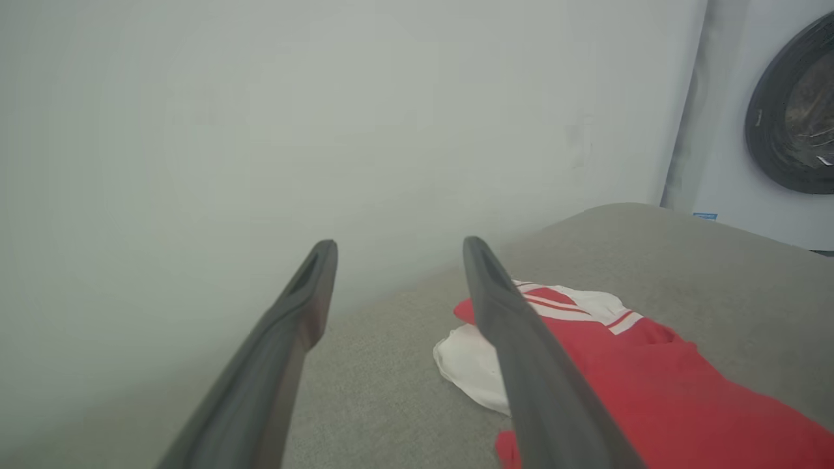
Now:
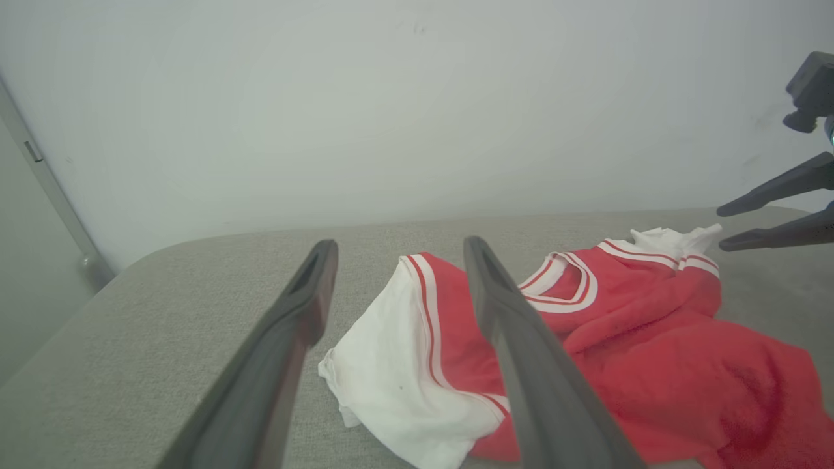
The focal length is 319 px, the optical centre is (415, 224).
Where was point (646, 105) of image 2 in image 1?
[480, 142]
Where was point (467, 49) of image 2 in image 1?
[274, 128]
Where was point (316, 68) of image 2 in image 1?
[69, 193]
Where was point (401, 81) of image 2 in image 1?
[199, 181]
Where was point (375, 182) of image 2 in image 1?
[207, 303]
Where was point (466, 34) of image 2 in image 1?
[267, 113]
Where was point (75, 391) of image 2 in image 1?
out of view
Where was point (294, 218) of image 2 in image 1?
[106, 383]
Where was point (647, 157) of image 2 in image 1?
[496, 188]
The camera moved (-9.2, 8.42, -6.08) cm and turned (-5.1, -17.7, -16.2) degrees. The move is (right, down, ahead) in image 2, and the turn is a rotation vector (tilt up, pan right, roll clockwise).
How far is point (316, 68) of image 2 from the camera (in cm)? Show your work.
Match in image 1: (69, 193)
Lens distortion: too large to triangulate
Depth ≈ 50.4 cm
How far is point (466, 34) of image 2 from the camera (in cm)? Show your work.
Match in image 1: (267, 113)
Lens distortion: small
Corrected for the turn = (267, 113) rotated by (5.1, 17.7, 16.2) degrees = (408, 67)
Shift in x = 408 - 466 = -58 px
Pixels from centre = 408 - 415 = -7 px
Depth = (focal length × move right - pixels from centre × move ahead) / shift = (319 × (-9.2) - (-7) × (-6.08)) / (-58) = (-2934.8 - 42.56) / (-58) = -2977.36 / (-58) = 51.3 cm
